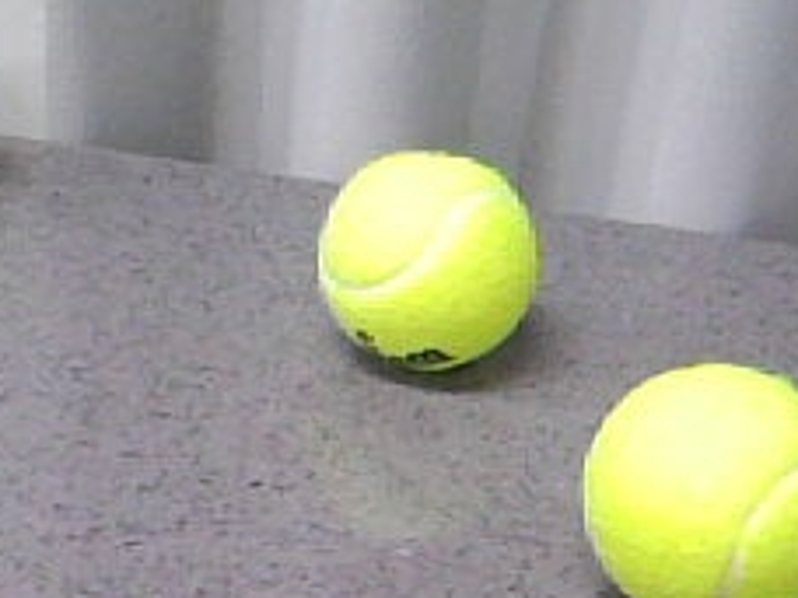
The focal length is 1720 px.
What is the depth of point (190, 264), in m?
0.59
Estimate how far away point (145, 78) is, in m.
0.67
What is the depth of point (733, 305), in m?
0.60
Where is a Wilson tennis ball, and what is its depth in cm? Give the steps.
Location: (425, 232)
Edges: (320, 260), (537, 260)
Span in pixels = 537 - 320 = 217 px
Physical span ≈ 6.6 cm
Depth = focal length × physical span / span in pixels = 1720 × 6.6 / 217 = 52.3 cm
